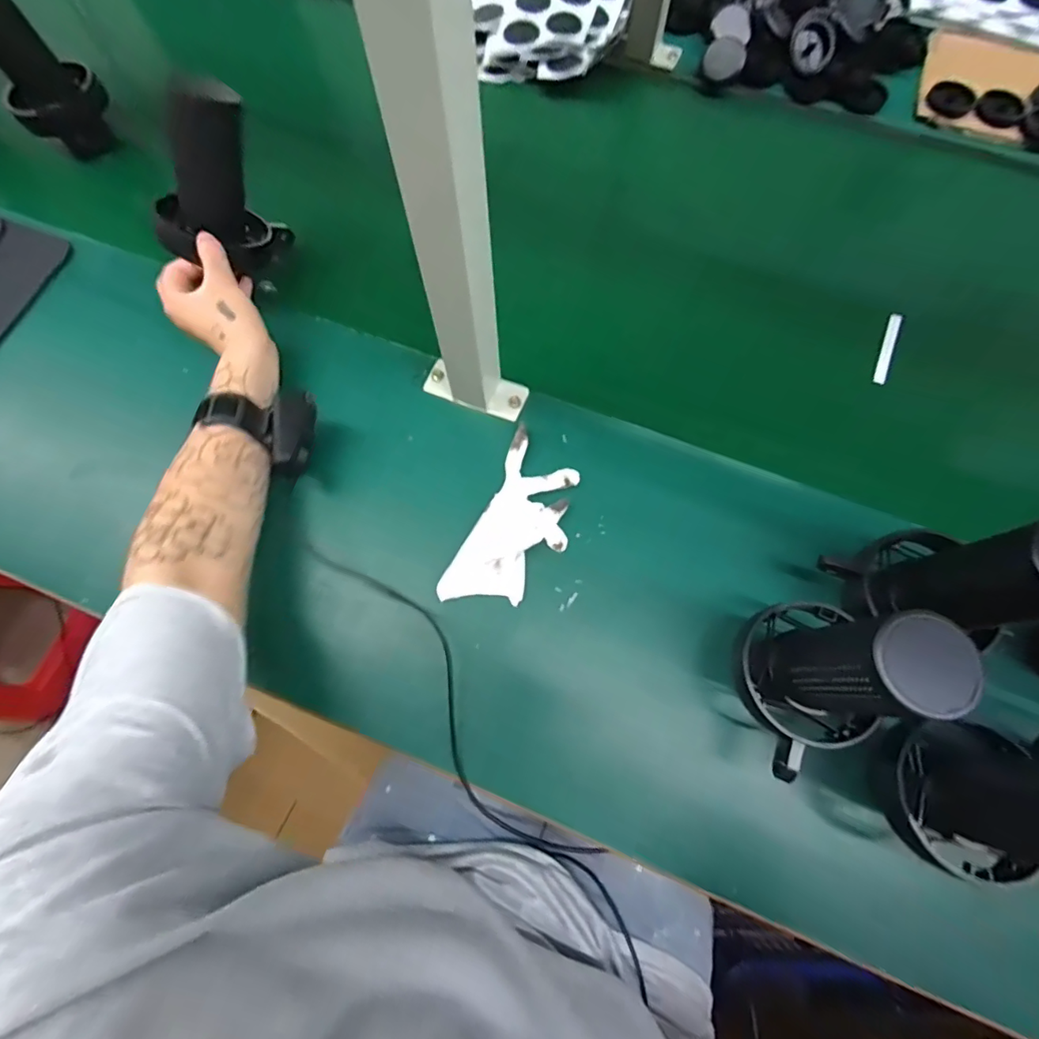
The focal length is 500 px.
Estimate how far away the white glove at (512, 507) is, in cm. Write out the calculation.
Edge pixels: (526, 428), (438, 599)
True span ≈ 17.4 cm
Span in the image = √((526 − 438)² + (599 − 428)²) = 192 px
Distance = focal length × true span ÷ span in the image = 500 × 17.4 ÷ 192 = 45.3 cm
